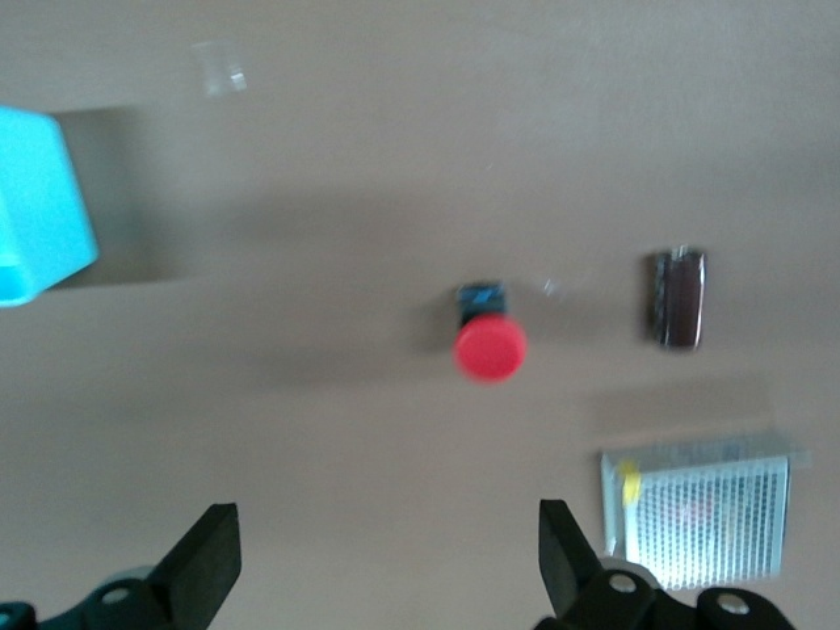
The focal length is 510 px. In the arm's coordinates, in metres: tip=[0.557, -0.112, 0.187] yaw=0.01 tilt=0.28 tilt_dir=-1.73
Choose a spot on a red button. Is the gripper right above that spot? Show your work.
Red button: at (492, 344)
Where the gripper would land: (422, 307)
Error right in the image: about 0.043 m
Error up in the image: about 0.005 m, after correcting for the viewing angle (in raw pixels, the point is below the landing spot)
Image right, in the arm's axes = (cos(yaw), sin(yaw)) = (cos(0.01), sin(0.01)) = (1.000, 0.010)
Image up, in the arm's axes = (-sin(yaw), cos(yaw)) = (-0.010, 1.000)
Move = error right * image right + error up * image up = 0.043 * (1.000, 0.010) + 0.005 * (-0.010, 1.000) = (0.043, 0.005) m
New position = tip + move = (0.557, -0.112) + (0.043, 0.005) = (0.600, -0.107) m
Length of the move = sqrt(0.043^2 + 0.005^2) = 0.043 m
Lined up (within 0.02 m)? 0.043 >= 0.02, so no
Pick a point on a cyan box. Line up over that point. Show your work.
Cyan box: at (40, 205)
Where the gripper would land: (422, 307)
Error right in the image: about -0.219 m
Error up in the image: about 0.079 m
Image right, in the arm's axes = (cos(yaw), sin(yaw)) = (cos(0.01), sin(0.01)) = (1.000, 0.010)
Image up, in the arm's axes = (-sin(yaw), cos(yaw)) = (-0.010, 1.000)
Move = error right * image right + error up * image up = -0.219 * (1.000, 0.010) + 0.079 * (-0.010, 1.000) = (-0.220, 0.077) m
New position = tip + move = (0.557, -0.112) + (-0.220, 0.077) = (0.337, -0.035) m
Length of the move = sqrt((-0.220)^2 + 0.077^2) = 0.233 m
Already lined up (within 0.02 m)? 0.233 >= 0.02, so no
